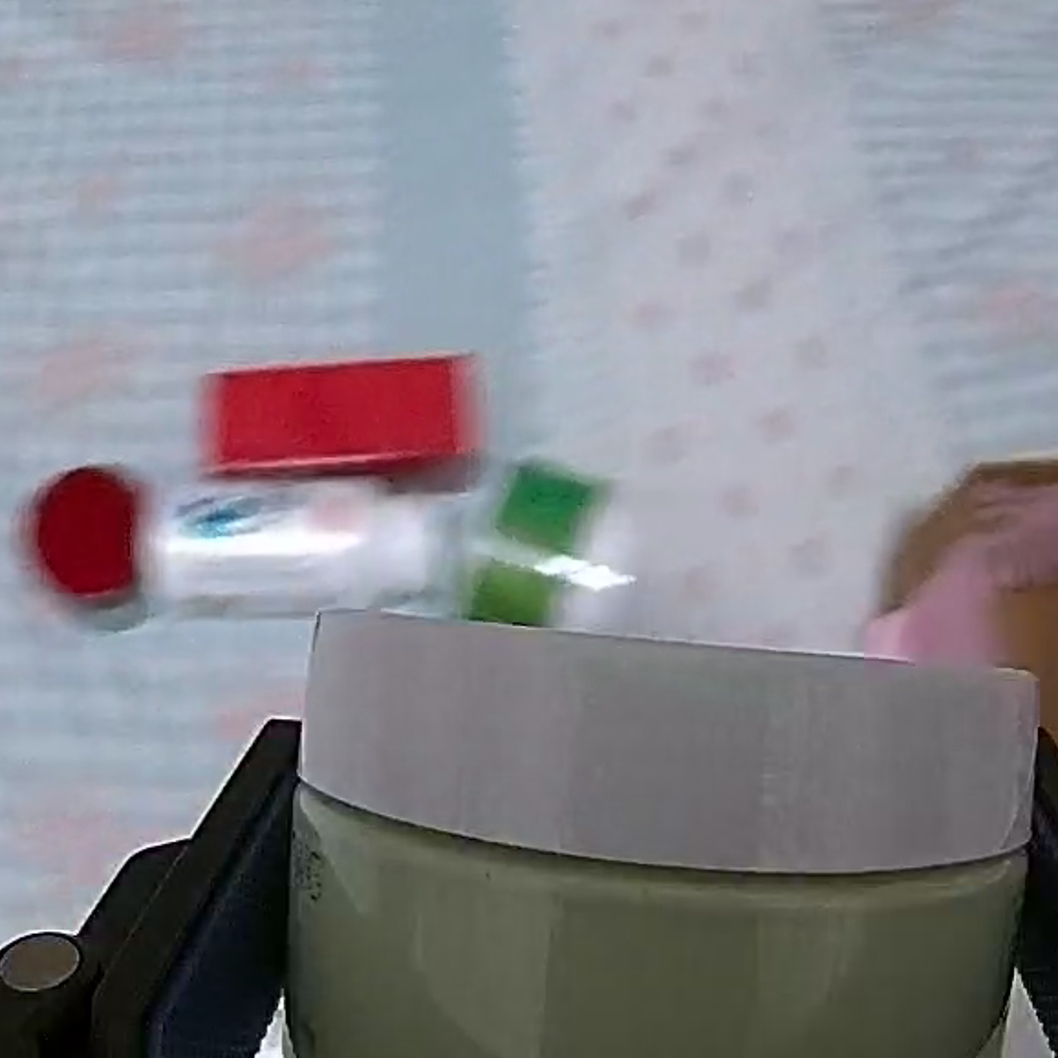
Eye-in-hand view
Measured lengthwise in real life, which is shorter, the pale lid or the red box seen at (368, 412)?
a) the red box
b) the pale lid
b)
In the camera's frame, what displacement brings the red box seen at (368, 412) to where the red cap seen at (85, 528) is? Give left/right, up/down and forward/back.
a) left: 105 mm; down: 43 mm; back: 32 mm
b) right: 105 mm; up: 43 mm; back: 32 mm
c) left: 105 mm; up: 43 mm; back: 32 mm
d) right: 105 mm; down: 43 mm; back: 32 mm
a)
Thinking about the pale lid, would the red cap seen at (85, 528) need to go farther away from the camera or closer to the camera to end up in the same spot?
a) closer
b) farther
a)
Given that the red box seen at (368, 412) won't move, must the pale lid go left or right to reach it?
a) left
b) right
a)
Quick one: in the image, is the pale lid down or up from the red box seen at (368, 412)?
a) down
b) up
a)
